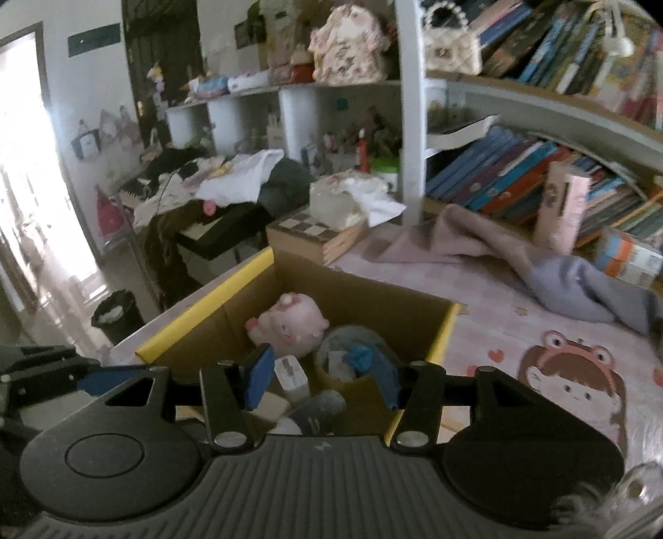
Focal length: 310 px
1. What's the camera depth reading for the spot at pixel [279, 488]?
about 4.3 centimetres
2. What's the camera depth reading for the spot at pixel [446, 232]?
about 49.9 centimetres
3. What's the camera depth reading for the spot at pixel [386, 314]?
about 33.3 centimetres
